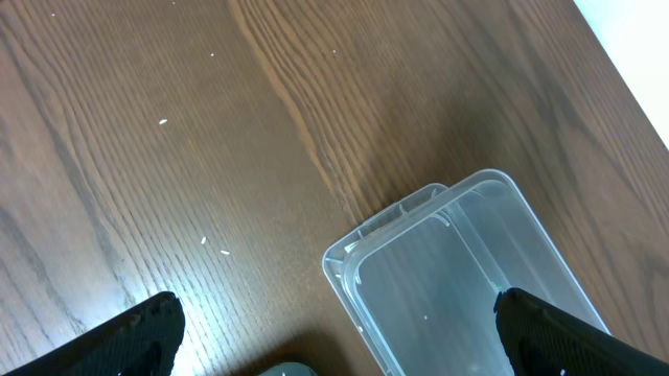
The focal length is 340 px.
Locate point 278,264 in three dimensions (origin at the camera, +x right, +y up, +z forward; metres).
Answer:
(-0.052, -0.067, 0.300)

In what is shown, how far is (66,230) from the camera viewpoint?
0.281 meters

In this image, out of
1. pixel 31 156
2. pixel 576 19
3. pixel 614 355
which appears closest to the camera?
pixel 614 355

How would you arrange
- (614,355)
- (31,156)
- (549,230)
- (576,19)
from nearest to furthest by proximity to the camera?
1. (614,355)
2. (31,156)
3. (549,230)
4. (576,19)

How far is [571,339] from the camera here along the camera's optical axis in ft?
0.220

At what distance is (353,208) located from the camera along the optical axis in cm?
31.7

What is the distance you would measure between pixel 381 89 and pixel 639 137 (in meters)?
0.299

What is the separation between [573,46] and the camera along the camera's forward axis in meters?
0.381

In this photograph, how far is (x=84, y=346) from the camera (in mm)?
63

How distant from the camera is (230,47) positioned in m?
0.324

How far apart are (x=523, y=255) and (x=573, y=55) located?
0.782 feet

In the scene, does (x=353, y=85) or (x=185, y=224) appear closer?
(x=185, y=224)

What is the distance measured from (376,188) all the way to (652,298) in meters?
0.313

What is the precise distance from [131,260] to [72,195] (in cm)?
7.5

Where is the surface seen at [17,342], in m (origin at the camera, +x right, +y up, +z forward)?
(-0.251, -0.120, 0.265)

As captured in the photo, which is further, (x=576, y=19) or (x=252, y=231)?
(x=576, y=19)

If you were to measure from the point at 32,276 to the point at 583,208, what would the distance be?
515 millimetres

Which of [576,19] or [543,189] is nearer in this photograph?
[543,189]

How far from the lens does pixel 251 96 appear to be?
0.319 m

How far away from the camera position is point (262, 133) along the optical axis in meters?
0.316

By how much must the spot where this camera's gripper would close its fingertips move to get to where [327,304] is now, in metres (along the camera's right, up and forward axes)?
(-0.007, -0.069, 0.206)

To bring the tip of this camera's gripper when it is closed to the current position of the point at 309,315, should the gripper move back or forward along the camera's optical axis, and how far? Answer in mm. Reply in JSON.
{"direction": "forward", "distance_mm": 202}

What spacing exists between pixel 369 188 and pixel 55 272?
0.899 ft

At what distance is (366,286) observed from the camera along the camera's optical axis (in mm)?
305

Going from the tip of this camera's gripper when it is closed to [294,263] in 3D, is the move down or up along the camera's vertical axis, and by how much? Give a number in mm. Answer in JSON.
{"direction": "down", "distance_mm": 33}

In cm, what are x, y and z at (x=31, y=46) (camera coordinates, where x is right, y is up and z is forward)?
(-27.1, 12.7, 29.9)

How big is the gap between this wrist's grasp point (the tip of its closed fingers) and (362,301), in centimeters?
22.0
